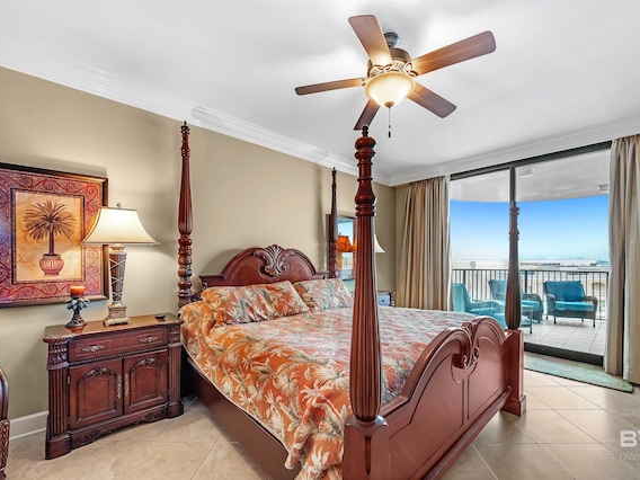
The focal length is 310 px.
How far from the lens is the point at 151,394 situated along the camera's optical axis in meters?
2.35

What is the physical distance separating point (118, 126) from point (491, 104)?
327 centimetres

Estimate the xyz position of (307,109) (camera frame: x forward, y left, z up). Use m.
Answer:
(2.98, 0.12, 1.26)

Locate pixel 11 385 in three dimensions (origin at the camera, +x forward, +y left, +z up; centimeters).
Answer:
(220, 210, -100)

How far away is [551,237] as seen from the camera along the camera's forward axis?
4.18 metres

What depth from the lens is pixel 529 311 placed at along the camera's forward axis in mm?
4245

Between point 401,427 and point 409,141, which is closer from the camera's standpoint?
point 401,427

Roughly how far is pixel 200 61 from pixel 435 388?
2.66 metres

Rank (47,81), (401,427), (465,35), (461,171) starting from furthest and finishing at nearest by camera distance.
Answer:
(461,171)
(47,81)
(465,35)
(401,427)

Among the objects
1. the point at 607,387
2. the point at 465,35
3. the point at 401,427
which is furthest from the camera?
the point at 607,387

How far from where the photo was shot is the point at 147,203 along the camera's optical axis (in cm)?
277

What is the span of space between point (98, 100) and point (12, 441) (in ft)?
8.24

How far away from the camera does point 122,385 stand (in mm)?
2215

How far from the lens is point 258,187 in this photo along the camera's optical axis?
3.53m

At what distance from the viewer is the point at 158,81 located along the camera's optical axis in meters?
2.59

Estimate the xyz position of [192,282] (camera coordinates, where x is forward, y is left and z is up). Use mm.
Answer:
(2981, 1207, -401)

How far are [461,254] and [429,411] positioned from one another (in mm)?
3770

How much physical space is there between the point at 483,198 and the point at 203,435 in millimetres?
5243

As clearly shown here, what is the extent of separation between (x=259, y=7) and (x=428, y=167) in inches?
141

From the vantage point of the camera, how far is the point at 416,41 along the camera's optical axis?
77.3 inches

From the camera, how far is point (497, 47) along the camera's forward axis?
199 cm

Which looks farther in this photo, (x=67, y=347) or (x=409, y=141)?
(x=409, y=141)
